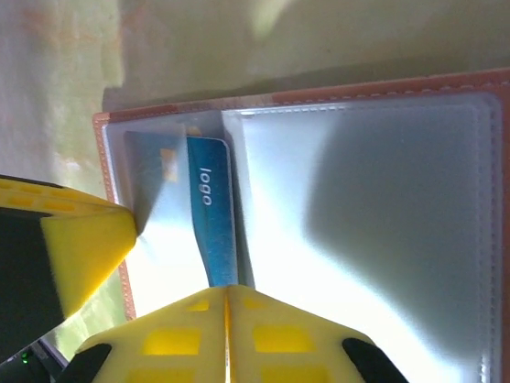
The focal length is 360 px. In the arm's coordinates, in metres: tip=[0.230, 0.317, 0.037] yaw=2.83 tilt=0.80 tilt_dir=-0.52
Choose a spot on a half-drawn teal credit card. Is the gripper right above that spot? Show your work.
Half-drawn teal credit card: pixel (210, 209)
Spot straight below the gripper: (271, 272)
Error right in the image ≈ -0.017 m
Error up in the image ≈ 0.018 m
Image right, in the arm's axes = (cos(yaw), sin(yaw)) = (cos(2.83), sin(2.83)) = (-0.952, 0.307)
Image up, in the arm's axes = (-sin(yaw), cos(yaw)) = (-0.307, -0.952)
Move = error right · image right + error up · image up = -0.017 · (-0.952, 0.307) + 0.018 · (-0.307, -0.952) = (0.011, -0.022) m
Target = tip + move = (0.230, 0.317) + (0.011, -0.022) = (0.241, 0.295) m
Distance to move = √(0.011² + (-0.022)²) = 0.025 m
Lined up (within 0.02 m)? 0.025 ≥ 0.02, so no
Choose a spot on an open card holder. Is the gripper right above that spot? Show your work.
Open card holder: pixel (309, 93)
Spot straight below the gripper: (271, 272)
Error right in the image ≈ 0.008 m
Error up in the image ≈ 0.053 m
Image right, in the arm's axes = (cos(yaw), sin(yaw)) = (cos(2.83), sin(2.83)) = (-0.952, 0.307)
Image up, in the arm's axes = (-sin(yaw), cos(yaw)) = (-0.307, -0.952)
Move = error right · image right + error up · image up = 0.008 · (-0.952, 0.307) + 0.053 · (-0.307, -0.952) = (-0.024, -0.048) m
Target = tip + move = (0.230, 0.317) + (-0.024, -0.048) = (0.206, 0.269) m
Distance to move = √((-0.024)² + (-0.048)²) = 0.054 m
Lined up (within 0.02 m)? 0.054 ≥ 0.02, so no
